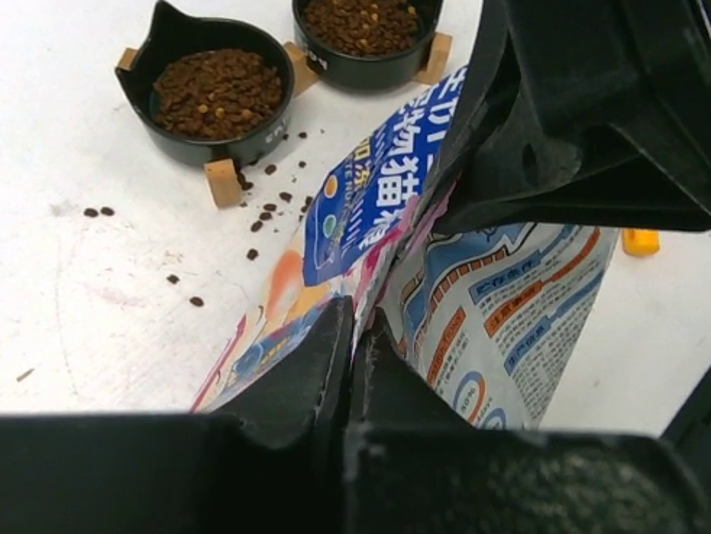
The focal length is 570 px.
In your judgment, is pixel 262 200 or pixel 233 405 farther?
pixel 262 200

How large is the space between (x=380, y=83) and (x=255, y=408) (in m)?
0.446

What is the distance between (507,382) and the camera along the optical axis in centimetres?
23.7

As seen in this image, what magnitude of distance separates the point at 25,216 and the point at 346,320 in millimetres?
409

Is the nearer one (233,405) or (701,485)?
(233,405)

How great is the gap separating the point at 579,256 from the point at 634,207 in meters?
0.102

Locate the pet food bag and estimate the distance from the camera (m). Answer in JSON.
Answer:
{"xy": [497, 317], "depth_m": 0.218}

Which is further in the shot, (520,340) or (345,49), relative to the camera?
(345,49)

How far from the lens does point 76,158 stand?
0.467 metres

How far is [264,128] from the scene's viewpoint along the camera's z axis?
1.402ft

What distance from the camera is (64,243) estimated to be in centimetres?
43.8

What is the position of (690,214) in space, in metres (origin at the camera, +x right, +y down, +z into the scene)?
(0.078, -0.012, 0.129)

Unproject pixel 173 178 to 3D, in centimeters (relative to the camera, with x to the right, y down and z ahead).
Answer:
(-14.8, -7.2, 46.5)

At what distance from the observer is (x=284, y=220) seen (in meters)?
0.457

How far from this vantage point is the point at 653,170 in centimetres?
11.9

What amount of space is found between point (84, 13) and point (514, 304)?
1.652ft

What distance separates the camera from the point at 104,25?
0.522 meters

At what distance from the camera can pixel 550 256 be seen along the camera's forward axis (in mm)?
218
